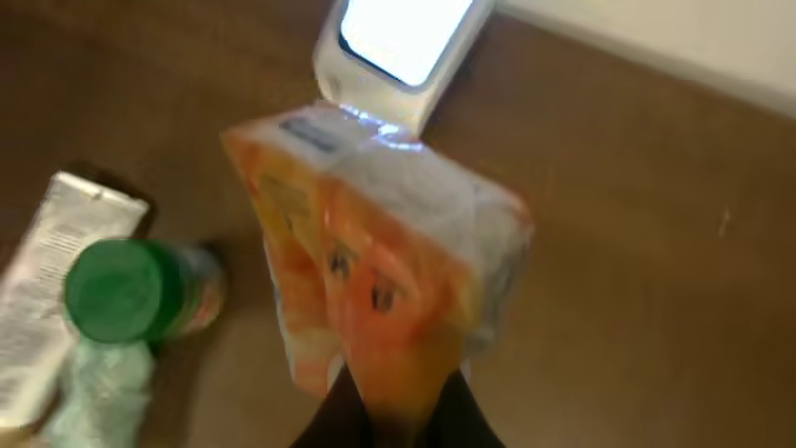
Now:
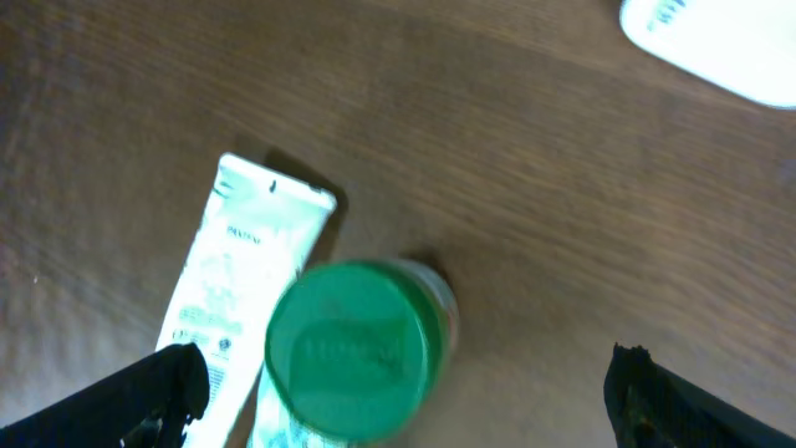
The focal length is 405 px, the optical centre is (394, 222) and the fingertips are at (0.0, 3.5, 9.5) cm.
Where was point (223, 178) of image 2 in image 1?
[55, 189]
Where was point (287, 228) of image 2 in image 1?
[108, 223]
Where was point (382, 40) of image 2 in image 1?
[183, 100]
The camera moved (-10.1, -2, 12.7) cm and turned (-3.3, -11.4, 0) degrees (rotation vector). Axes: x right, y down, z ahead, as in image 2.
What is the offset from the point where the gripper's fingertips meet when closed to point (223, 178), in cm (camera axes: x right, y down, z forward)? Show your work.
Same point in image 1: (55, 189)
Lens distortion: small
Corrected for the turn = (55, 189) rotated by (3.3, 11.4, 0) degrees = (172, 171)
Shift in x = 172 - 223 = -51 px
Pixels from centre = 172 - 394 = -222 px
Depth = (focal length · move right - pixels from centre · move ahead) / shift = (405 · (-10.1) - (-222) · 12.7) / (-51) = (-4090.5 - (-2819.4)) / (-51) = -1271.1 / (-51) = 24.9 cm
Right of the camera = (x - centre x) · depth / focal length = (223 - 394) · 24.9 / 405 = -10.5 cm
Down from the camera = (y - centre y) · depth / focal length = (178 - 222) · 24.9 / 405 = -2.7 cm
From the fingertips = (right, down, depth) - fingertips = (-10.5, -2.7, 24.9) - (0.0, 3.5, 9.5) = (-10.5, -6.2, 15.4) cm
Between the fingers? no
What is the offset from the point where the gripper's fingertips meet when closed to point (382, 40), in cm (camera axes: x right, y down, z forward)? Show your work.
Same point in image 1: (183, 100)
Lens distortion: small
Corrected for the turn = (183, 100) rotated by (3.3, 11.4, 0) degrees = (274, 85)
Shift in x = 274 - 382 = -108 px
Pixels from centre = 274 - 394 = -120 px
Depth = (focal length · move right - pixels from centre · move ahead) / shift = (405 · (-10.1) - (-120) · 12.7) / (-108) = (-4090.5 - (-1524)) / (-108) = -2566.5 / (-108) = 23.8 cm
Right of the camera = (x - centre x) · depth / focal length = (382 - 394) · 23.8 / 405 = -0.7 cm
Down from the camera = (y - centre y) · depth / focal length = (40 - 222) · 23.8 / 405 = -10.7 cm
From the fingertips = (right, down, depth) - fingertips = (-0.7, -10.7, 23.8) - (0.0, 3.5, 9.5) = (-0.7, -14.2, 14.3) cm
Between the fingers? no
